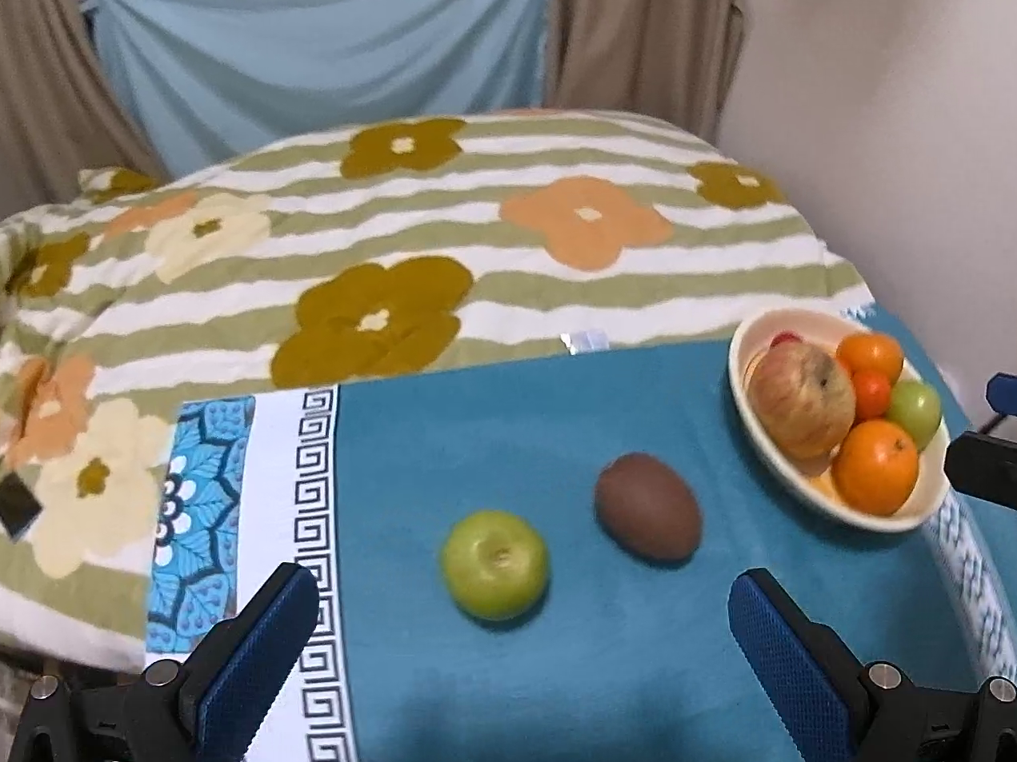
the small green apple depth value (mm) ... 214
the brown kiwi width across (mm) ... 67
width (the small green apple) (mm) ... 49
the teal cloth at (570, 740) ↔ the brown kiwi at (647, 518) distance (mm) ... 119
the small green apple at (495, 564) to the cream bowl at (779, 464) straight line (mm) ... 172
